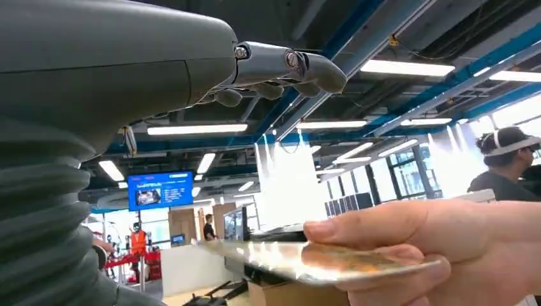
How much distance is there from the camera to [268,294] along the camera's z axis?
662 mm

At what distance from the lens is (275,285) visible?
0.67 m

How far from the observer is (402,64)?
3.00 m

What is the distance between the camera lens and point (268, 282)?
680 millimetres

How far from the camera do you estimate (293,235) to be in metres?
0.71

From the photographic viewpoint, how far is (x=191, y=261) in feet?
4.86

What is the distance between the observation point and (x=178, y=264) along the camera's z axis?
146.5cm
